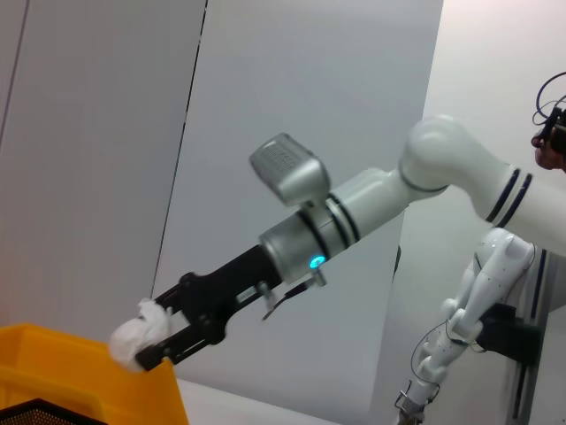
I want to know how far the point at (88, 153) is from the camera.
69.2 centimetres from the camera.
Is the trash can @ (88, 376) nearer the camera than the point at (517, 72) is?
Yes.
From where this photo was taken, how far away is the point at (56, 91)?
The depth is 61.4 centimetres.
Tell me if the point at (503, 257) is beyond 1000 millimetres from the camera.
Yes.
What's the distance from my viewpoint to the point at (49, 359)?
Close to 59.6 centimetres.
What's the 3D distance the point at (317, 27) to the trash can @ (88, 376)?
Close to 64.8 centimetres.
